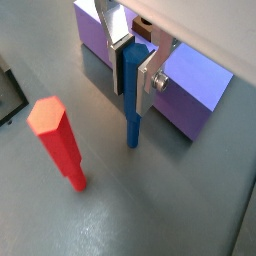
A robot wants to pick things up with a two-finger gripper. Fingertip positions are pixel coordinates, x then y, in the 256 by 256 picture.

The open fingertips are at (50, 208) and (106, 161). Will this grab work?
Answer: No

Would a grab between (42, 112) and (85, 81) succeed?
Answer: No

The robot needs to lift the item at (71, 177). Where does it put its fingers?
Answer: [[34, 166], [86, 126]]

